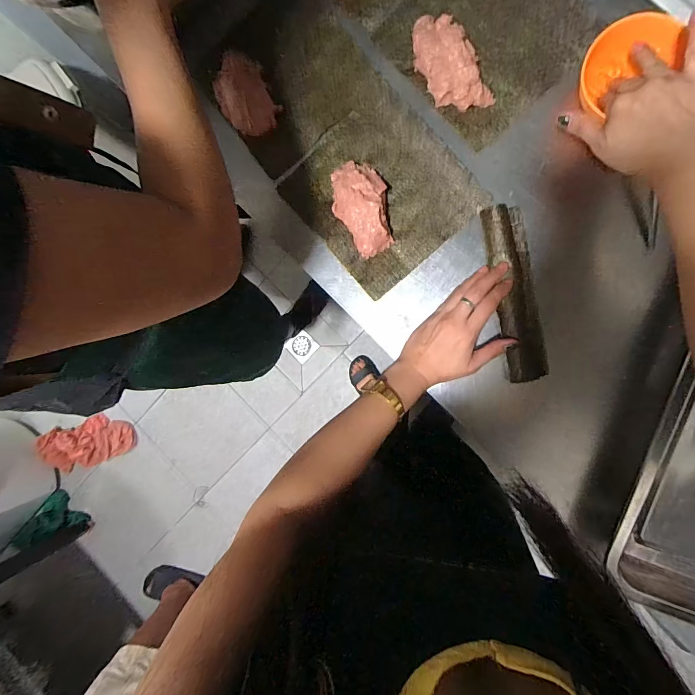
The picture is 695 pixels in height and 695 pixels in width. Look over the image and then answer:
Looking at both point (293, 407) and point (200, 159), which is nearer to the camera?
point (200, 159)

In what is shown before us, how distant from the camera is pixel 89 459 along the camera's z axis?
1.520 m

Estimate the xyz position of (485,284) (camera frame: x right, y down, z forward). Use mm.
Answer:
(158, -72, 418)

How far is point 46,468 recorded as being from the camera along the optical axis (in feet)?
4.908

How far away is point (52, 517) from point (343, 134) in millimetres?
1921

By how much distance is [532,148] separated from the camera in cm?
44.2

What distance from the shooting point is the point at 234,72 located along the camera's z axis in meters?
0.475

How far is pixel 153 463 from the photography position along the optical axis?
4.966 ft

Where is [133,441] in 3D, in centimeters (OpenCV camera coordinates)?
(-89.4, 39.1, 152.8)

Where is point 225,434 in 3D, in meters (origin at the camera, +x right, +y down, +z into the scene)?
(-0.492, 0.352, 1.474)

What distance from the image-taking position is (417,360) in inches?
17.03

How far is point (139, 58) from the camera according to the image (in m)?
0.289

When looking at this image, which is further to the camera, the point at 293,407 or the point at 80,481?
the point at 80,481

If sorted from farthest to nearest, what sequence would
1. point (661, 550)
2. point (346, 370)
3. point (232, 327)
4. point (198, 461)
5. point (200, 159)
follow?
point (198, 461), point (346, 370), point (232, 327), point (661, 550), point (200, 159)

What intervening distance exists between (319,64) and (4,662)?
1.762 meters

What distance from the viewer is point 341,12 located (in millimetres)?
467

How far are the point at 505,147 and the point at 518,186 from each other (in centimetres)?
4.9

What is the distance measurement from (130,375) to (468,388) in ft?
1.437

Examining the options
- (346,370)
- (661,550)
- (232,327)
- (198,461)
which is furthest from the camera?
(198,461)

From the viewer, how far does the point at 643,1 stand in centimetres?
41.2

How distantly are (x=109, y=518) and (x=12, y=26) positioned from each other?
1657 millimetres

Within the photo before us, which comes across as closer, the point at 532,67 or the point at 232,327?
the point at 532,67

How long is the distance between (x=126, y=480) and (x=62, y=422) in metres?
0.360
